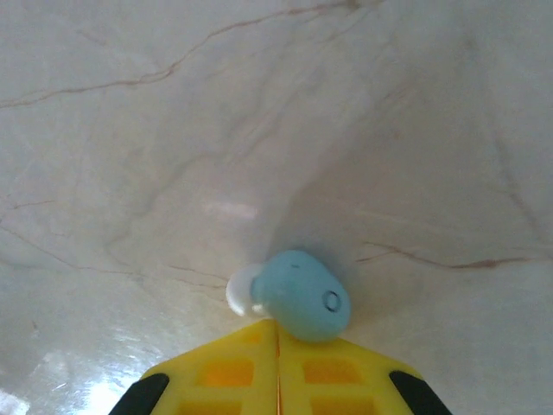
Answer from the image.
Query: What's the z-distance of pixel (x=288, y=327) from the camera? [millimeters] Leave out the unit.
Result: 75
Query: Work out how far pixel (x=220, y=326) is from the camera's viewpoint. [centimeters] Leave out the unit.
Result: 9.9
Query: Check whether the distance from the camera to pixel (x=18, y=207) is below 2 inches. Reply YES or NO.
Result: NO
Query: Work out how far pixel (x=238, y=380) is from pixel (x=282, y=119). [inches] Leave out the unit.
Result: 2.1
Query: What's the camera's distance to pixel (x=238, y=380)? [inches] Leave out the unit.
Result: 2.8
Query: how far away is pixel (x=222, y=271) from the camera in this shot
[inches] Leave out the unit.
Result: 3.5
